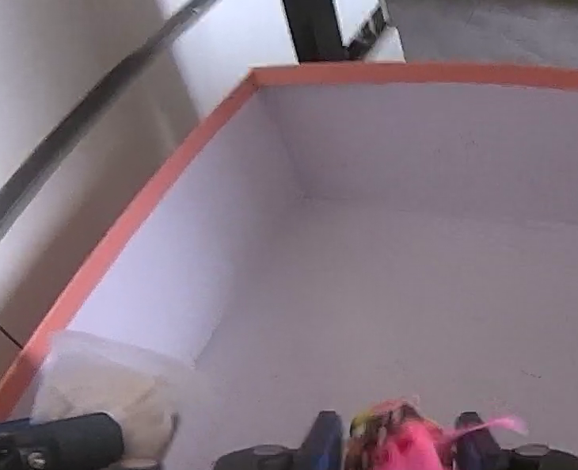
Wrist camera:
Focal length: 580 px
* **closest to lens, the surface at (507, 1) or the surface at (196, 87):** surface at (196, 87)
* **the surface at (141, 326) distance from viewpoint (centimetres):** 33.4
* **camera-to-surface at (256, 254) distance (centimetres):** 42.2
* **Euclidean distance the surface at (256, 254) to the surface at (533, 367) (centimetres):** 20.9
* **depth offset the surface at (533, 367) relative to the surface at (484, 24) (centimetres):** -107.5
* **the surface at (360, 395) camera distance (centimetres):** 32.3
